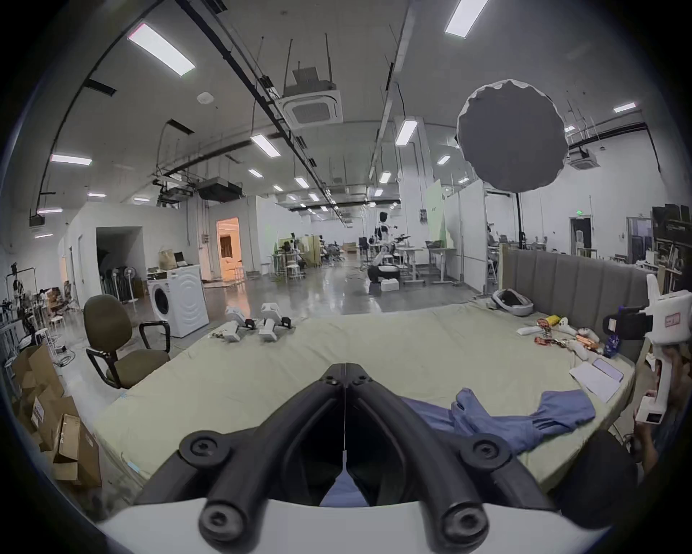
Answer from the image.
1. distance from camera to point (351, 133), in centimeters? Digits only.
620.7
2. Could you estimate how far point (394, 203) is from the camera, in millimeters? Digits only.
7575
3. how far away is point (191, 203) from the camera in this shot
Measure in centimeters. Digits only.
599.2
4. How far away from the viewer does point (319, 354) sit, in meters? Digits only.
0.809
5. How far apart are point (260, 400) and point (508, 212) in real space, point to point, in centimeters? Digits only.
1085.9
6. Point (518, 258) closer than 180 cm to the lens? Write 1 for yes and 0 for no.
1
